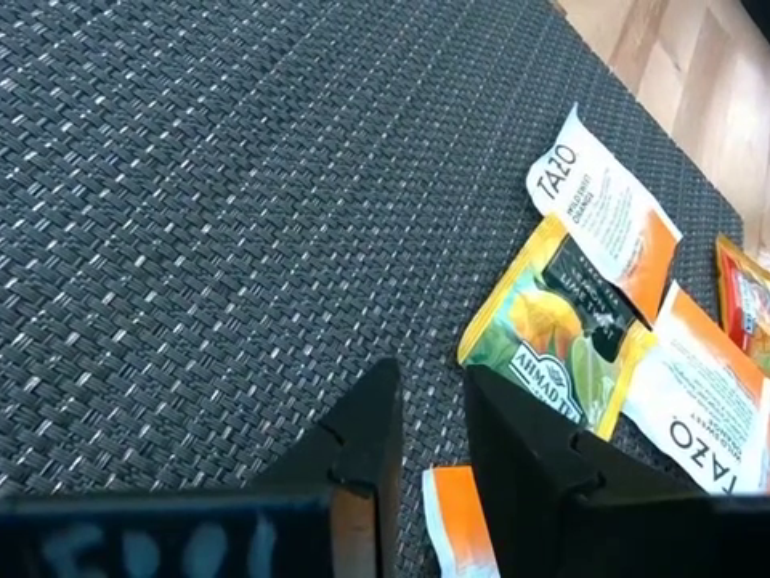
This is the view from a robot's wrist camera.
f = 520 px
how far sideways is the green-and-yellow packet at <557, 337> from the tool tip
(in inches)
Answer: right by 1.7 inches
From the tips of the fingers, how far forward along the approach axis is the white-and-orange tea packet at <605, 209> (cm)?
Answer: ~11.2 centimetres
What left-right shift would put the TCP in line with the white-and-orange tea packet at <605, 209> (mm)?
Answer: right by 75 millimetres
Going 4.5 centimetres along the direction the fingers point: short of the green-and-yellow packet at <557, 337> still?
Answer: yes
